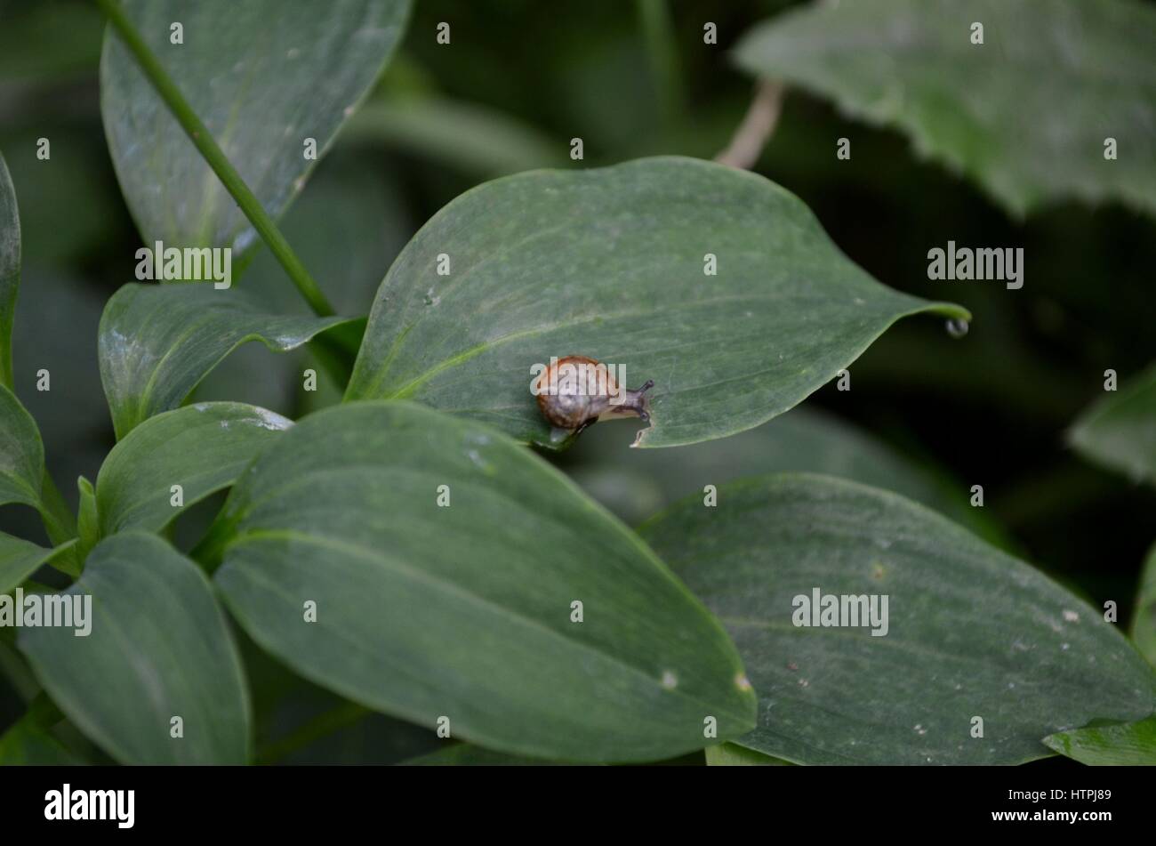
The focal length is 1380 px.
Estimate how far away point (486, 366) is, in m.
0.174
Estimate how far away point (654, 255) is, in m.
0.179
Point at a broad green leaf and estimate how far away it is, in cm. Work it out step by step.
Position in the image: (623, 301)
Edge pixels: (373, 305), (960, 310)
Size in the image = sqrt((960 - 373)^2 + (310 - 305)^2) = 587 px
Actual size: about 7.5 cm
Depth = focal length * actual size / size in the image = 1380 * 7.5 / 587 = 17.6 cm
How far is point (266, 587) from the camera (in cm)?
14.6
